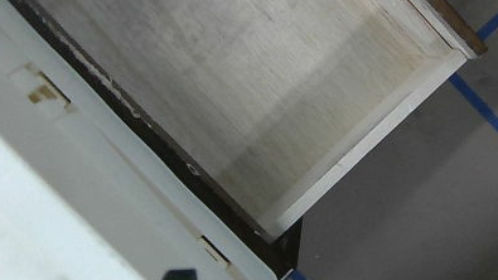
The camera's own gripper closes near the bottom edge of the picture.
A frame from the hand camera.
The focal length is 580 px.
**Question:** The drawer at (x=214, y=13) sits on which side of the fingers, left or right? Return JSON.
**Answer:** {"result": "left"}

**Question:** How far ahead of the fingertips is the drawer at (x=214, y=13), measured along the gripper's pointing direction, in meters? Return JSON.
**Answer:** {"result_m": 0.264}

